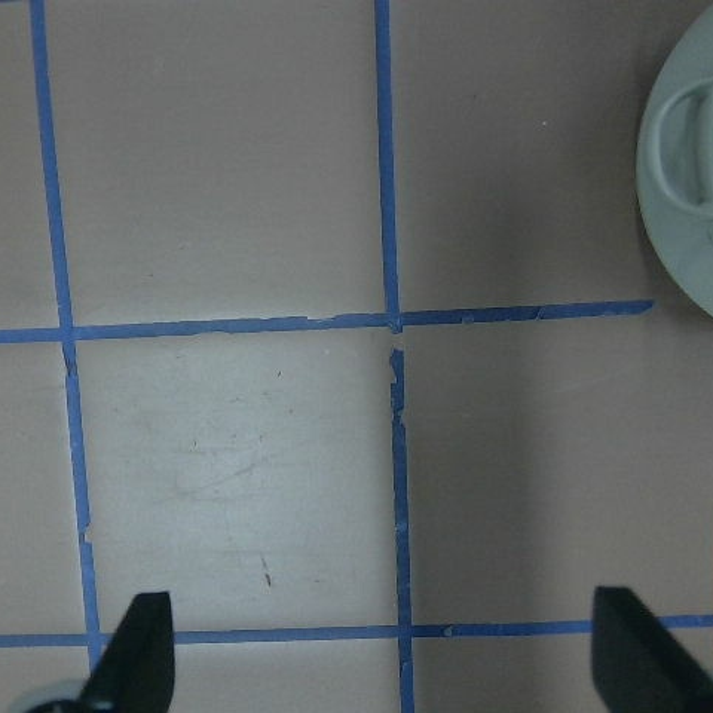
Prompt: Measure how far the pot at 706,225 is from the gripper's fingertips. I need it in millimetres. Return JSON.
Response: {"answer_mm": 343}

